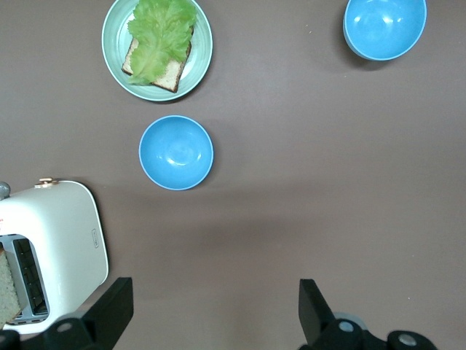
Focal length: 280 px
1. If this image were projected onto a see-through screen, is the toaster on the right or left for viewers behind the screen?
right
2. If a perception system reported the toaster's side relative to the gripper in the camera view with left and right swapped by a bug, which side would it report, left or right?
right
